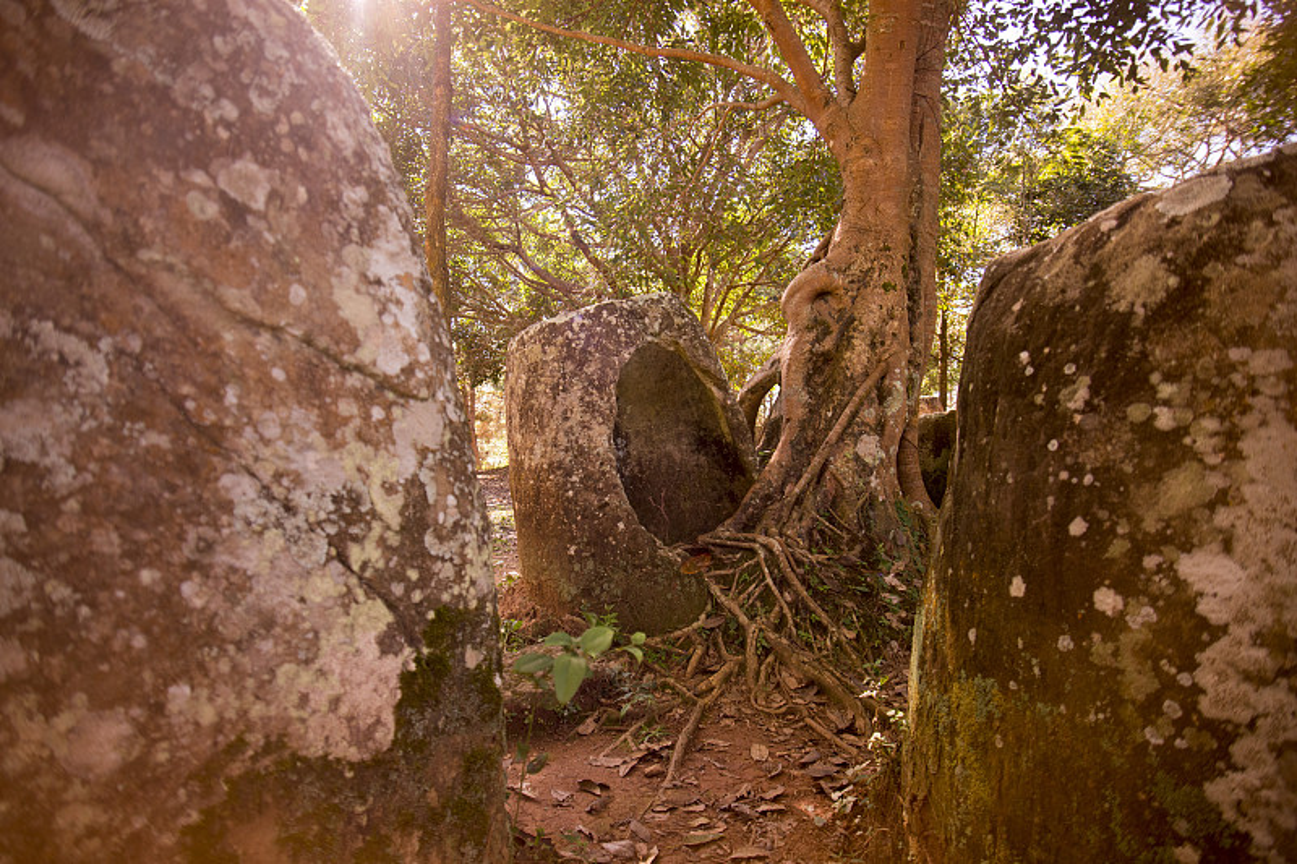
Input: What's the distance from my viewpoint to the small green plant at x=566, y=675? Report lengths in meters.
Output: Looks like 1.828 m.
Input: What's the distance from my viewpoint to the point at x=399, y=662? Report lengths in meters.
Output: Looks like 1.777 m.
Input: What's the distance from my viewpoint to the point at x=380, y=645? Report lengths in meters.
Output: Looks like 1.760 m.
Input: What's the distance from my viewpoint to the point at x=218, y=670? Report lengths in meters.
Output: Looks like 1.646 m.
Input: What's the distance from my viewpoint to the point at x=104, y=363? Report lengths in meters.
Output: Looks like 1.609 m.
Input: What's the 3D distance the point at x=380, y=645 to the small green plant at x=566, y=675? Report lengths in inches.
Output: I get 15.2 in.
